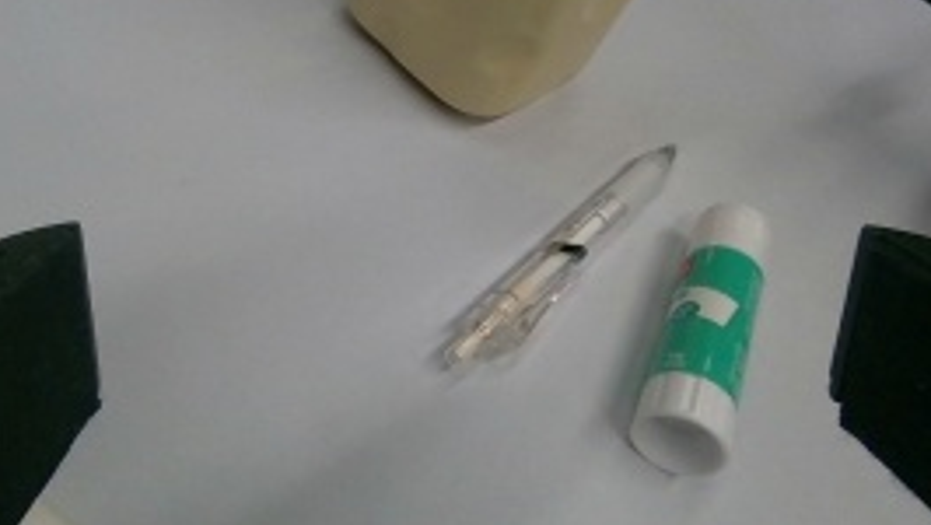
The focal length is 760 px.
Edge to edge, the green-and-white glue stick spans 2.3 cm.
Going straight from the green-and-white glue stick @ [680, 435] to the pen @ [512, 309] covers 5.5 cm.
